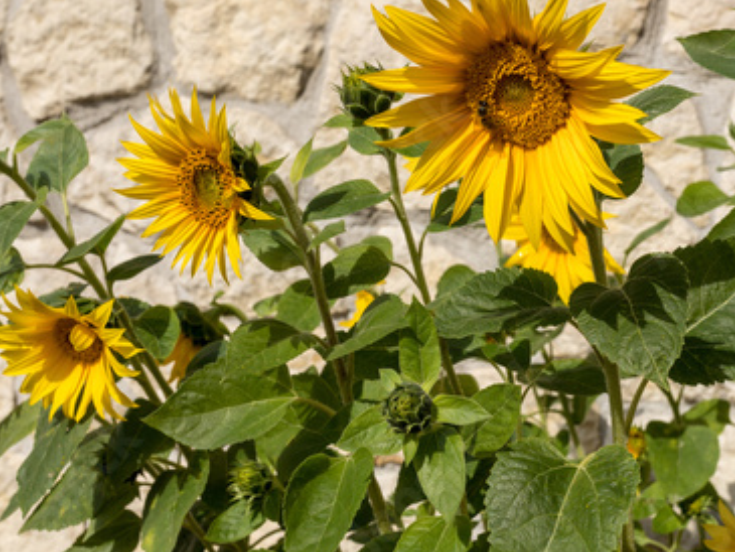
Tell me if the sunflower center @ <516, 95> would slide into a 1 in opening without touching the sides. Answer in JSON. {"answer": false}
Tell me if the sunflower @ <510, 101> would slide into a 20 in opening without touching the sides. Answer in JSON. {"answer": true}
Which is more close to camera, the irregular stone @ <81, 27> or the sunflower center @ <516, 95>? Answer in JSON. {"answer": "sunflower center"}
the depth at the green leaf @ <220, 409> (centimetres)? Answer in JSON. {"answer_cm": 107.8}
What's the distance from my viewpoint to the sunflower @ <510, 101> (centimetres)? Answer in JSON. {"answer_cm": 97.1}
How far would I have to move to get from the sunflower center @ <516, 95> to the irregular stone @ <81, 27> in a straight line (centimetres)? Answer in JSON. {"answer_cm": 117.1}
